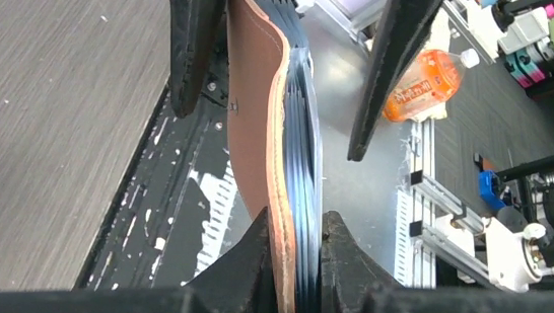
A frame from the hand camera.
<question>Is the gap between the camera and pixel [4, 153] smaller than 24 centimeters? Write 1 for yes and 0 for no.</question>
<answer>0</answer>
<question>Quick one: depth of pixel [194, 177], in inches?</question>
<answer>21.1 inches</answer>
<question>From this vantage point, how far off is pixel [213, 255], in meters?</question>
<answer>0.517 meters</answer>
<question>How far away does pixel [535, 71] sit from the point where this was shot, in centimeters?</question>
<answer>435.1 centimeters</answer>
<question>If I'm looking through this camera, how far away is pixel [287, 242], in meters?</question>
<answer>0.097 meters</answer>
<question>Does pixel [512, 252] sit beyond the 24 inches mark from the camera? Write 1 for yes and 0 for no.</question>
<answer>1</answer>
